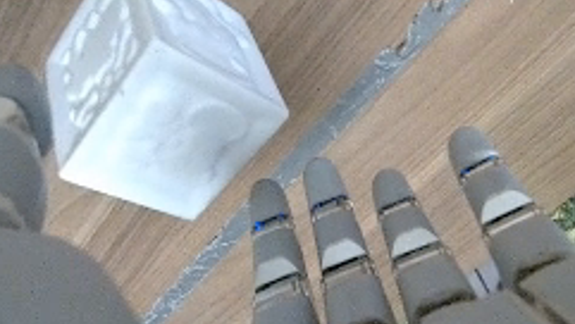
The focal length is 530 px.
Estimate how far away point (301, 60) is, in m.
0.233
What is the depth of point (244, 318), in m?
0.392
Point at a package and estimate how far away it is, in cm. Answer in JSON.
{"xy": [161, 82], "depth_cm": 15.0}
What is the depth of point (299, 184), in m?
0.297
